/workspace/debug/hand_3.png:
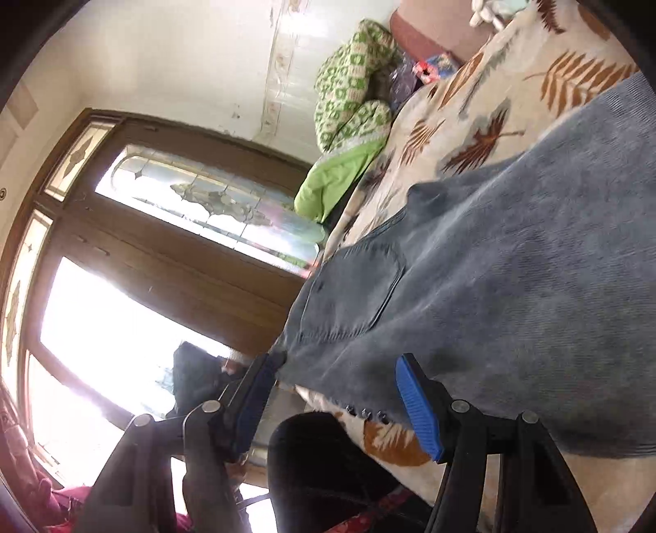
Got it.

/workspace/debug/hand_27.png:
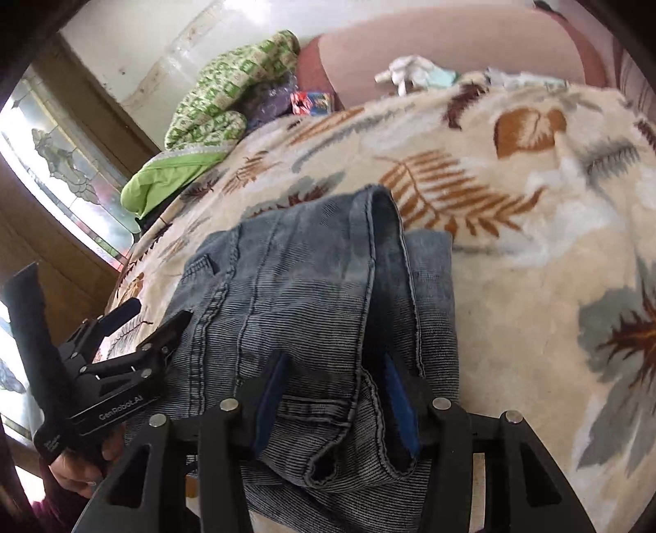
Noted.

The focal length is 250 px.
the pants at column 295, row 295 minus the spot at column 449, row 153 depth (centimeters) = -8.5
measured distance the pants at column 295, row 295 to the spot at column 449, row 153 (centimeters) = 22.3
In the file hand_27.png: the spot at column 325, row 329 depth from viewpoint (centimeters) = 12.2
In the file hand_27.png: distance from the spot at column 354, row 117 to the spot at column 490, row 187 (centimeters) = 32.9
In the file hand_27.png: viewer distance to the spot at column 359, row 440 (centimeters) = 9.4
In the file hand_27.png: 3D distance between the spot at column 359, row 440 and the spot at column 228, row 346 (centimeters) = 8.9
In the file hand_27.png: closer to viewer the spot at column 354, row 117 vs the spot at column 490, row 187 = spot at column 490, row 187
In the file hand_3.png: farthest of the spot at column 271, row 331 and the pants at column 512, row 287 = spot at column 271, row 331
